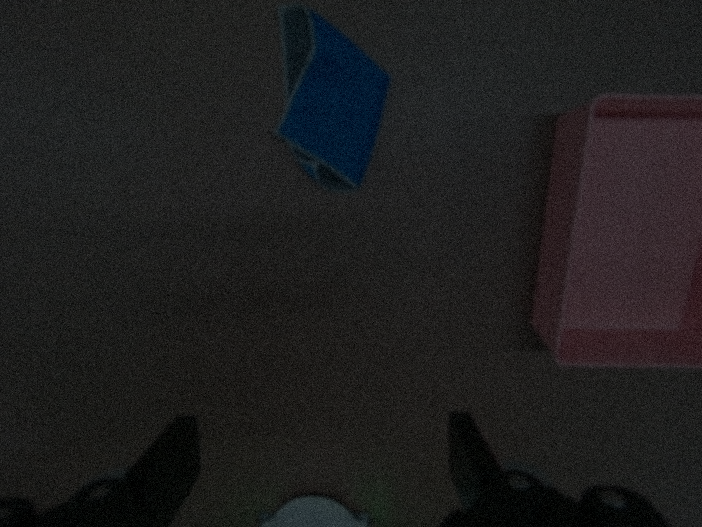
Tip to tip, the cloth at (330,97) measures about 20.1 cm.
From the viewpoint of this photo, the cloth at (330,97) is 54.4 cm away.
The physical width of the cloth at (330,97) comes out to 12.9 cm.
